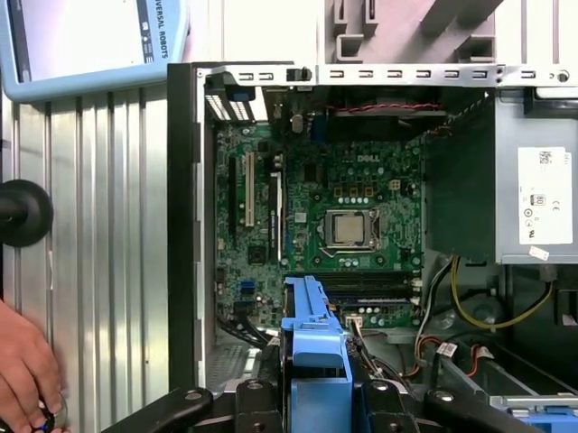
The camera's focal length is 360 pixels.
So is the blue rail at <312, 339> further from the camera than 32 centimetres, would you say? No
what depth is the blue-rimmed screen at <89, 45> at
Give it in cm. Close to 41.3 centimetres.
Estimate how far from the lens the motherboard at <352, 225> is. Give it in cm. The motherboard at <352, 225> sits about 41.9 centimetres away.
is the surface at <61, 78> more distant from the lens than the surface at <567, 243> Yes
Report the depth value at the surface at <159, 169>. Give it in cm. It's 44.1 centimetres away.
